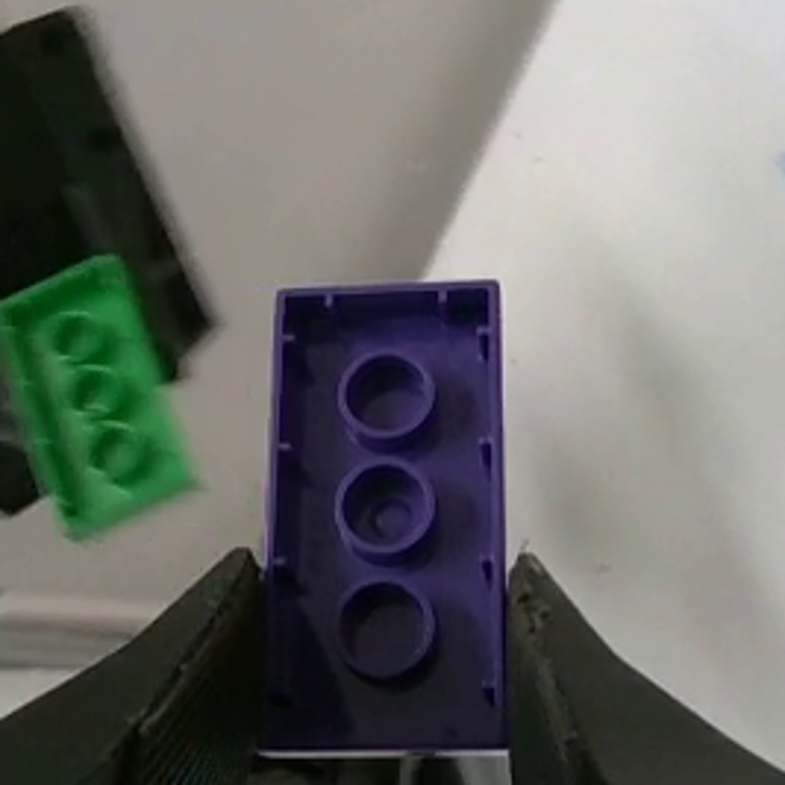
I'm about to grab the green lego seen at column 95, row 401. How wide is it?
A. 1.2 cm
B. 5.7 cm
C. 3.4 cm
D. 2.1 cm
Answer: C. 3.4 cm
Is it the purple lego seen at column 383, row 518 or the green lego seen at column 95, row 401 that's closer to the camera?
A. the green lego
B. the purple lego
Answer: B. the purple lego
